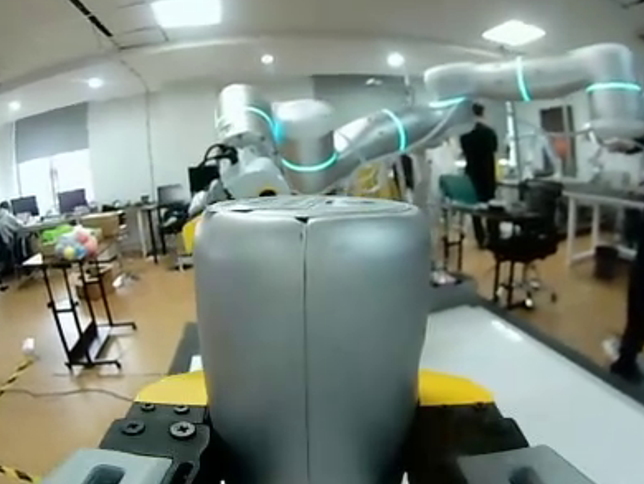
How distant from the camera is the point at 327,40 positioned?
356.1 cm

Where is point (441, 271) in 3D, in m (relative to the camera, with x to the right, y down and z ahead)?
(0.835, 0.214, 2.346)

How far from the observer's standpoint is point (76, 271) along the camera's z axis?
3.186m

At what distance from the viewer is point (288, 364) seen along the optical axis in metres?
0.064

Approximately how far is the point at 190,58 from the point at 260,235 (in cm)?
435.3

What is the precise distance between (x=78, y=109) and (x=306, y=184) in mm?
5316

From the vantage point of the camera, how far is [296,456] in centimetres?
6.7

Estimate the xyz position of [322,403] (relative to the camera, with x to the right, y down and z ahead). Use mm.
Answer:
(0, 33, 65)

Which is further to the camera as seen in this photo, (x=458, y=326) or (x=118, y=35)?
(x=118, y=35)

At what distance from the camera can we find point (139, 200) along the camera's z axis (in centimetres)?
442.1

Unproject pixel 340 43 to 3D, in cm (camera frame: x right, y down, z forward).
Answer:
(23.0, -235.5, 368.9)

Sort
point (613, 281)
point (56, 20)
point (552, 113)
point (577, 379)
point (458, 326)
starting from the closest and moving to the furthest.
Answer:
point (577, 379) → point (458, 326) → point (56, 20) → point (613, 281) → point (552, 113)

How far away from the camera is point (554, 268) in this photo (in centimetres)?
284.7

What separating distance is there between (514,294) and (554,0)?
2866 millimetres

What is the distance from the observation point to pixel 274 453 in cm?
6.7

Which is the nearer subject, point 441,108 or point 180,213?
point 441,108

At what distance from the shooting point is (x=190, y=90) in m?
4.256

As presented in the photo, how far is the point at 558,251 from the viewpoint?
128.59 inches

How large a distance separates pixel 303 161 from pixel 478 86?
0.405 metres

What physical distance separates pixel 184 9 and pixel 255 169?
9.675ft

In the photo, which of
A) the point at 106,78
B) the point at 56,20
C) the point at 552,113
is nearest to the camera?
the point at 56,20

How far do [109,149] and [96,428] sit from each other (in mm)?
4186
